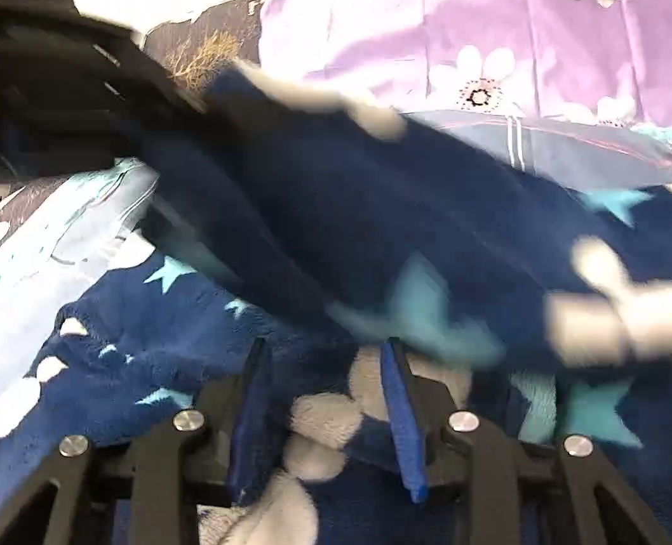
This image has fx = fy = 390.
measured depth of the flat fleece seen at <273, 530> (mm) = 124
more remote of the spot at pixel <445, 412> and the spot at pixel <84, 356> = spot at pixel <84, 356>
the spot at pixel <528, 49> distance from viewpoint (mm) = 663
the spot at pixel <445, 412> ↔ the flat fleece seen at <273, 530> distance (mm) = 88
shallower of the spot at pixel <429, 528> and the spot at pixel <107, 401> = spot at pixel <429, 528>
the spot at pixel <333, 492> observed depth (mm) = 137
depth reading for the spot at pixel <211, 37> (mm) = 992
real distance the spot at pixel <84, 356> to the spot at pixel <107, 401> (mm) = 59
